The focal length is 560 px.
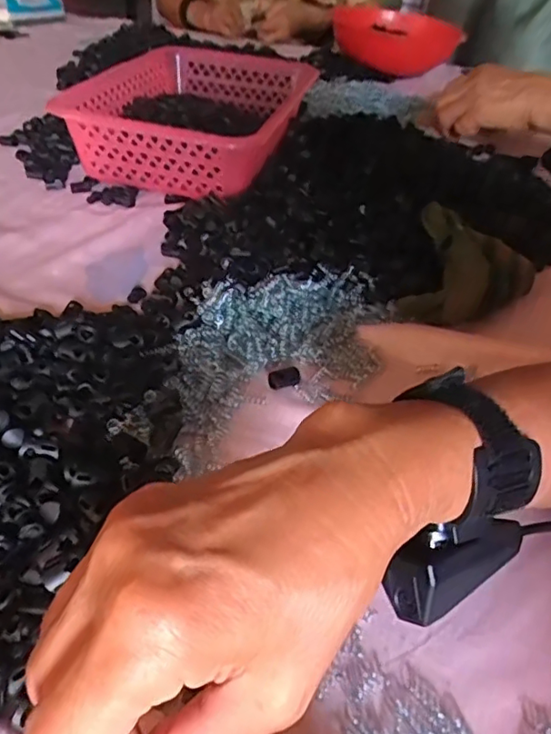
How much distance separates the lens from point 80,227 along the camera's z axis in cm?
51.3

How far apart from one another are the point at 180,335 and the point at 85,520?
152 mm

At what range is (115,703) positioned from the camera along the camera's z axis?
142 millimetres

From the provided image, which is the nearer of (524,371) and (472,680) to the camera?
(472,680)

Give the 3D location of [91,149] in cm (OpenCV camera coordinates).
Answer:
(-17.6, -20.8, 53.9)

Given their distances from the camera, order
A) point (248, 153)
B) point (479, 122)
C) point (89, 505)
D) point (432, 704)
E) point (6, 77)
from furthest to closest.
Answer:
point (6, 77) > point (479, 122) > point (248, 153) > point (89, 505) > point (432, 704)

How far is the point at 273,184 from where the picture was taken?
1.844ft

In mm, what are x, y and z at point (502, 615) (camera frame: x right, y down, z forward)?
(109, 120, 271)

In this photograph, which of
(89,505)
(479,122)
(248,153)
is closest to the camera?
(89,505)

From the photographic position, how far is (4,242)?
1.561ft

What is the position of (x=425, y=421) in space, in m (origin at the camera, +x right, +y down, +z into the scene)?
(0.057, 0.020, 0.213)

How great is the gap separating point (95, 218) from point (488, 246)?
0.35m

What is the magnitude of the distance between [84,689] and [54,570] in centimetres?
11.6

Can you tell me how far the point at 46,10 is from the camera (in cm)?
107.9

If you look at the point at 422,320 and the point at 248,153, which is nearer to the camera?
the point at 422,320

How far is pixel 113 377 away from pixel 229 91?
1.635 feet

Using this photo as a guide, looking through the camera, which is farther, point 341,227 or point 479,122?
point 479,122

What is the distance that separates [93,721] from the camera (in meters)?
0.14

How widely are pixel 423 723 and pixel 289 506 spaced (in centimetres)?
13.1

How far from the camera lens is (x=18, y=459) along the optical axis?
0.967ft

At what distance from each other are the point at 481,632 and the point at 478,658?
1.2 centimetres

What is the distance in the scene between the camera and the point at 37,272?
45.8 centimetres

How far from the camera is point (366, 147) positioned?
2.004 feet
